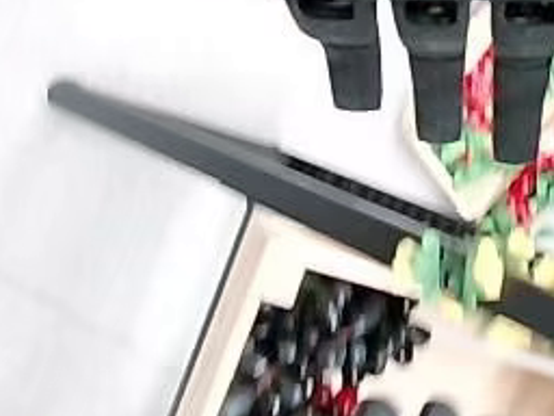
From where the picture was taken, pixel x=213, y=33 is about 77.8 centimeters away.
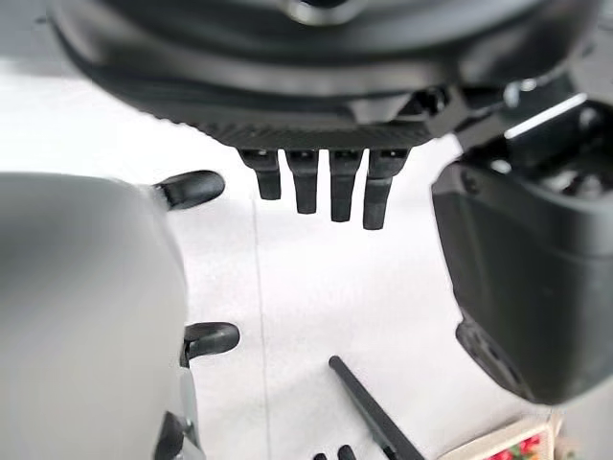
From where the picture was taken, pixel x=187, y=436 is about 22.2 centimeters away.
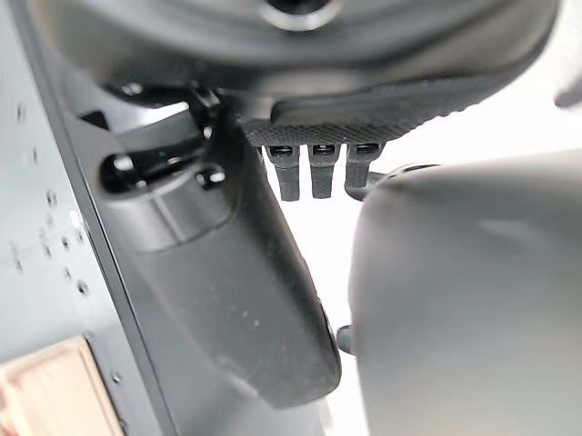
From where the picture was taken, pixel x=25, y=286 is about 25.7 centimeters away.
